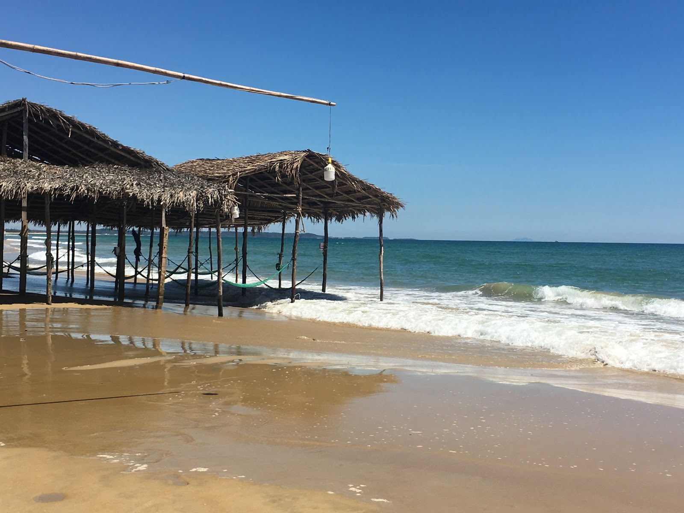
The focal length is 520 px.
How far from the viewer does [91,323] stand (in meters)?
7.33

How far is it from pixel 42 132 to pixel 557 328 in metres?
10.4

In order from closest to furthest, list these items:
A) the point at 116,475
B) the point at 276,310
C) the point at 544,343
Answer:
the point at 116,475 < the point at 544,343 < the point at 276,310

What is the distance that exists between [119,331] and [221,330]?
1433mm

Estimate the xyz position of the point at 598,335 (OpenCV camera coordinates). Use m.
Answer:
(4.01, 1.23, 8.12)

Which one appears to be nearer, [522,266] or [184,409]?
[184,409]

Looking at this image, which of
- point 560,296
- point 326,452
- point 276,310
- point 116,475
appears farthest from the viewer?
point 560,296

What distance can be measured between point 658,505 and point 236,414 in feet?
8.43

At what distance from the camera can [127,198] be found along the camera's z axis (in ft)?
31.0

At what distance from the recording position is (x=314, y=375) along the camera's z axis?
196 inches

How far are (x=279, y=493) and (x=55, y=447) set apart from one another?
1382mm

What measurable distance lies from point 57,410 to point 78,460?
1.00 m

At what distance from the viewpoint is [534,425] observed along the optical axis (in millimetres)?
3822

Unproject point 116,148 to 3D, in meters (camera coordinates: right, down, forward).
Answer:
(-4.65, -2.22, 10.72)

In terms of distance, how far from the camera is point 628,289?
72.4ft

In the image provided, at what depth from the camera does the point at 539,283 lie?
2561 cm

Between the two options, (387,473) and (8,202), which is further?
(8,202)

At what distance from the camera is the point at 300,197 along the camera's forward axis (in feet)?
38.1

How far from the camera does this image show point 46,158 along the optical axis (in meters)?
11.3

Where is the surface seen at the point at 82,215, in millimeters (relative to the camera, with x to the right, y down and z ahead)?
(-6791, -1068, 13602)

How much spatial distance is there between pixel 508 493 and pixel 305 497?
3.44 ft

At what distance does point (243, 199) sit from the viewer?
39.5 ft
